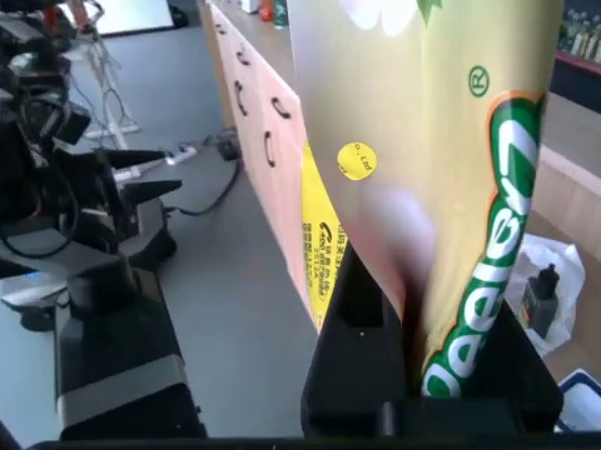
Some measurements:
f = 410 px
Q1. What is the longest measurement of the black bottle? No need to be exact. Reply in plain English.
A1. The maximum extent of the black bottle is roughly 11 cm.

